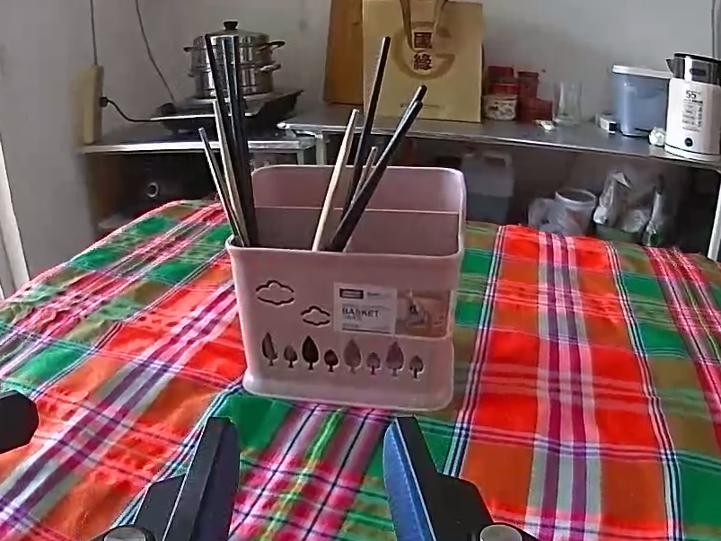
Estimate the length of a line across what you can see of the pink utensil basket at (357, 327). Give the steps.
Actual size ≈ 13.9 cm
Edge pixels: (233, 278), (456, 291)
Apparent size = sqrt((456 - 233)^2 + (291 - 278)^2) = 223 px
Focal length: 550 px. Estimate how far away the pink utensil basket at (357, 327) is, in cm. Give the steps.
Depth = focal length * actual size / apparent size = 550 * 13.9 / 223 = 34.3 cm
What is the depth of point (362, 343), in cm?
35.1
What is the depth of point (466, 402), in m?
0.36
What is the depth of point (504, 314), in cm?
46.4
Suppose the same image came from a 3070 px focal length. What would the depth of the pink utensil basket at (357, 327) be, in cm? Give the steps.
Depth = focal length * actual size / apparent size = 3070 * 13.9 / 223 = 191.4 cm
